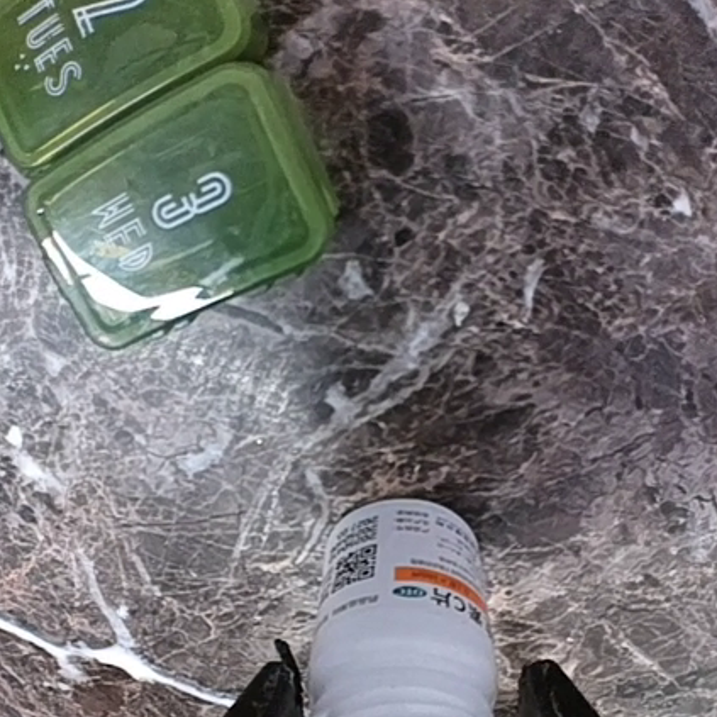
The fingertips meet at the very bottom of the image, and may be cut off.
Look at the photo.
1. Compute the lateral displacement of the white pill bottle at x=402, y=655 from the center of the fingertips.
Left by 0.1 cm
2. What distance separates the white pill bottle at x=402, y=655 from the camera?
~8.4 cm
